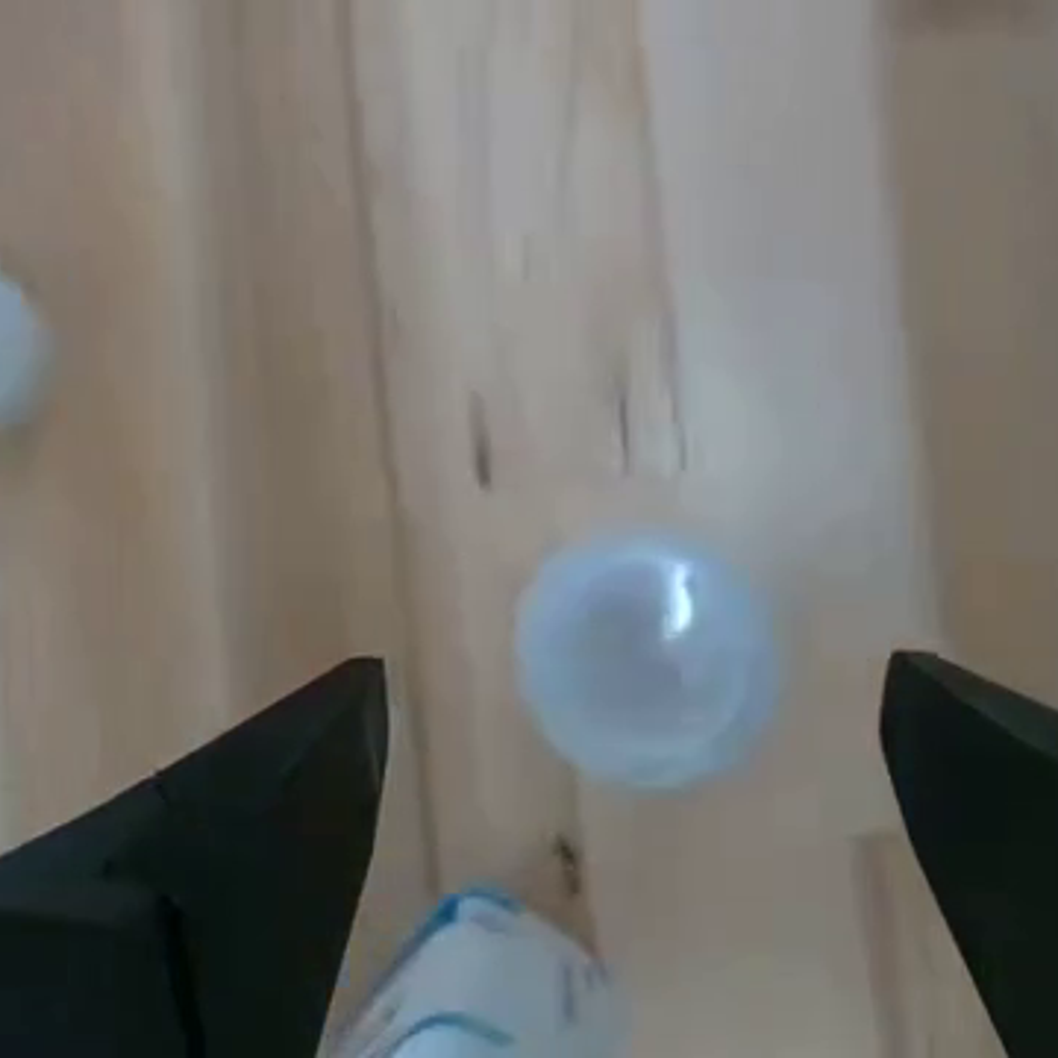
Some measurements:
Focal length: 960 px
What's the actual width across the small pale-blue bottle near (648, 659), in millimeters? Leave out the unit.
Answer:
48
